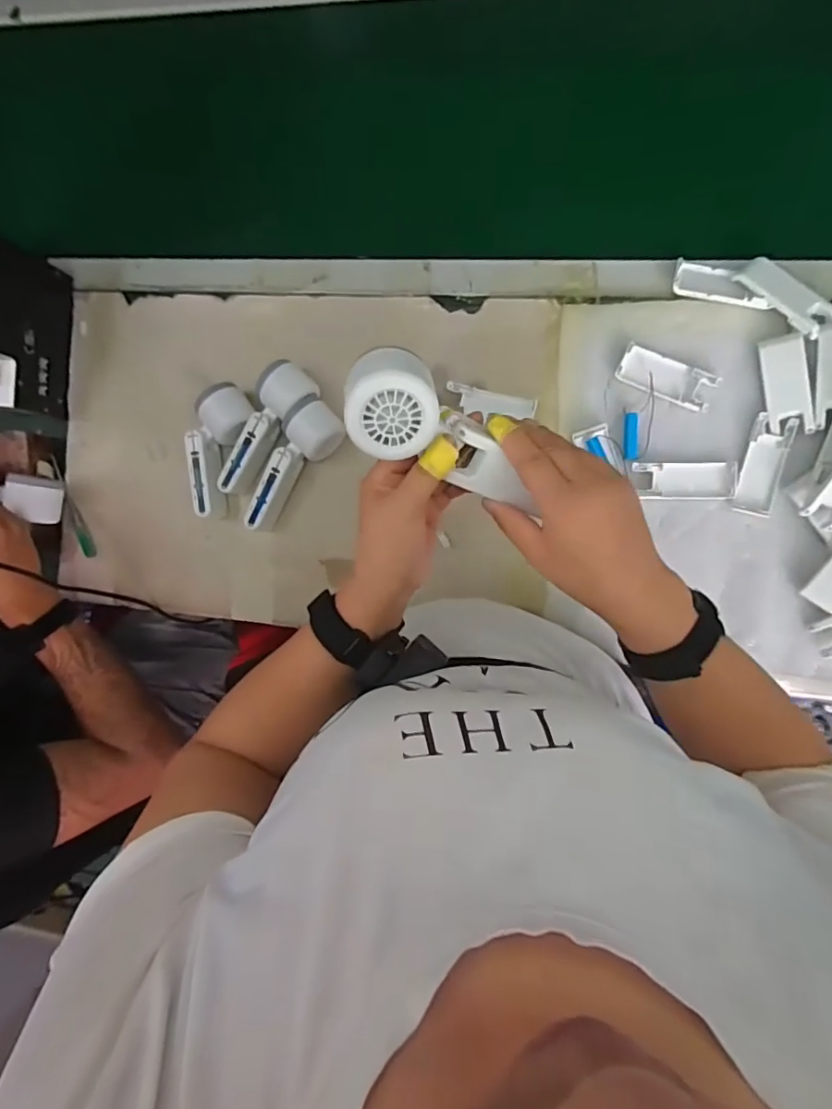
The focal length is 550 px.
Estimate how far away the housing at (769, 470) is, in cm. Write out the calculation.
Edges: (790, 418), (756, 515)
Physical size: about 11.1 cm
Apparent size = sqrt((790 - 756)^2 + (515 - 418)^2) = 103 px
Depth = focal length * physical size / apparent size = 550 * 11.1 / 103 = 59.3 cm
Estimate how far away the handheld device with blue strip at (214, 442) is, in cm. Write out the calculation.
Edges: (231, 382), (196, 516)
Physical size: about 16.8 cm
Apparent size = sqrt((231 - 196)^2 + (516 - 382)^2) = 138 px
Depth = focal length * physical size / apparent size = 550 * 16.8 / 138 = 67.0 cm
